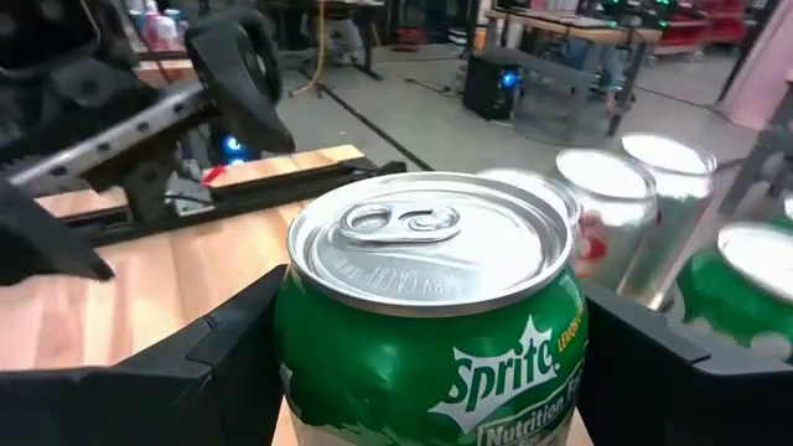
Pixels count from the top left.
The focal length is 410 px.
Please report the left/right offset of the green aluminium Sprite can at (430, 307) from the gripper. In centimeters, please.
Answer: left 0.5 centimetres
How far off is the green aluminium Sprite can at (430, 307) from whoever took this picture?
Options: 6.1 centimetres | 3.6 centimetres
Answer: 6.1 centimetres
